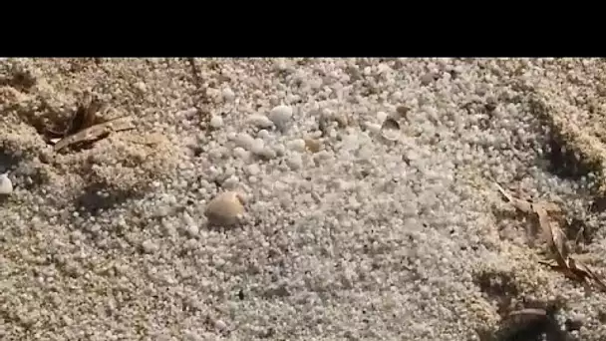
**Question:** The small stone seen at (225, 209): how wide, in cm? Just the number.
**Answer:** 1.2

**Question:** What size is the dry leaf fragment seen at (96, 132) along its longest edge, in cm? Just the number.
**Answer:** 2.6

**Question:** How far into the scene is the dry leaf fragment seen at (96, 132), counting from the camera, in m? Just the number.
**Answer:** 0.463

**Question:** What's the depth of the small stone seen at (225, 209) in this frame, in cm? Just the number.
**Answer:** 45.0

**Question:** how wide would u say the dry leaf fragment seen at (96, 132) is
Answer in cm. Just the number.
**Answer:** 0.4

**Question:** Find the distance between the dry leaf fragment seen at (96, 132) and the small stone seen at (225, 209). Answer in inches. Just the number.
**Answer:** 2.0

